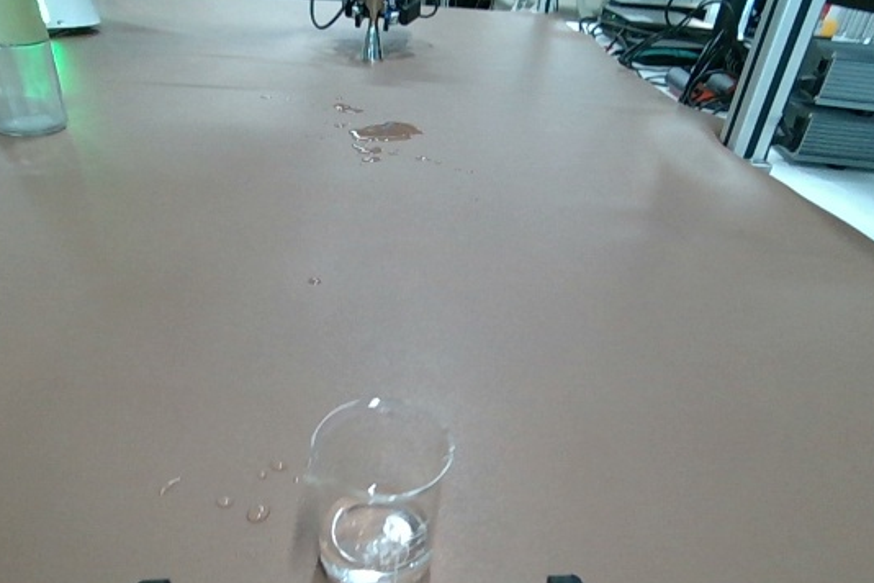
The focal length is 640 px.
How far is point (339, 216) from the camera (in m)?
0.52
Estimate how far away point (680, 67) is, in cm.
119.4
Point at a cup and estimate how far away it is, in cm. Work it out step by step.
Pixel: (380, 451)
Opposite edges: (306, 484), (436, 512)
Size in the image = sqrt((436 - 306)**2 + (512 - 484)**2) = 133 px
Actual size ~ 5.9 cm
Distance = focal length * actual size / size in the image = 640 * 5.9 / 133 = 28.4 cm
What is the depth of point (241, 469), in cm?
28.9
